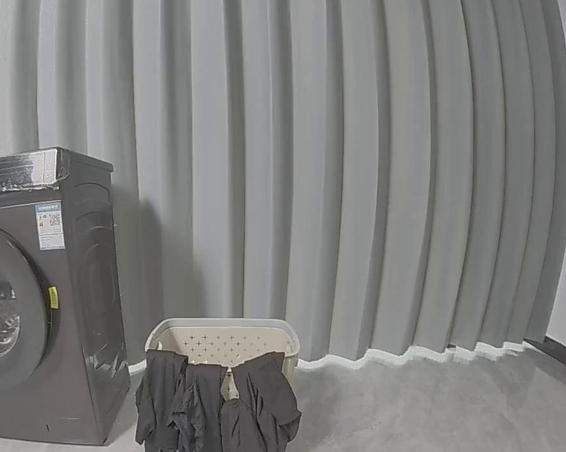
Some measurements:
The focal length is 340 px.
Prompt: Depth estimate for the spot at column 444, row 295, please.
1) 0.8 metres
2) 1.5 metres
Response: 2

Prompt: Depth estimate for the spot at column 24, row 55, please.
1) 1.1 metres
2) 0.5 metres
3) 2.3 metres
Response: 1

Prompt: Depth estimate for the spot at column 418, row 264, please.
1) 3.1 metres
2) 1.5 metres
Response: 2

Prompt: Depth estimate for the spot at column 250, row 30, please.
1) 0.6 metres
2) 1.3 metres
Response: 2

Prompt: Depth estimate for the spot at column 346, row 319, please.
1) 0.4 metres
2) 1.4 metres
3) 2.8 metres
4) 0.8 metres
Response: 2

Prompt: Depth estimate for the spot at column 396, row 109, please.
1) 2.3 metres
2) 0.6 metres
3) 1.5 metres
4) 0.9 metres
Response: 3

